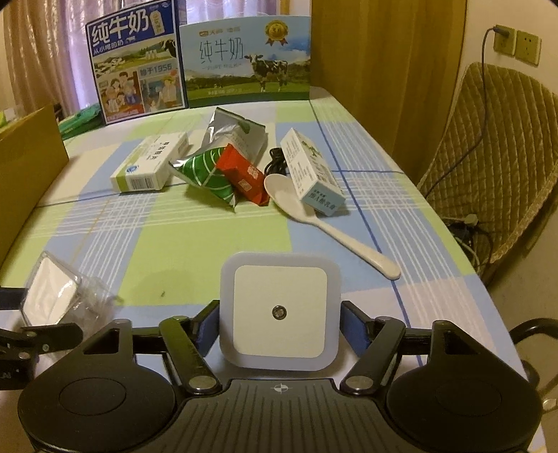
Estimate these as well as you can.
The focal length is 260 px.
Input: the depth at the green-and-white medicine box @ x=149, y=166 (cm)? Answer in JSON.
Output: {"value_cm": 29.5}
Input: Give the depth of the red packet @ x=244, y=179 relative to the camera. Give it in cm. Answer in JSON.
Output: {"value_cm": 26.1}
Input: Find the distance between the green packet @ x=210, y=177 and the green-and-white medicine box @ x=149, y=166. Give it in cm. Answer in JSON.
Output: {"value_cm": 9.9}
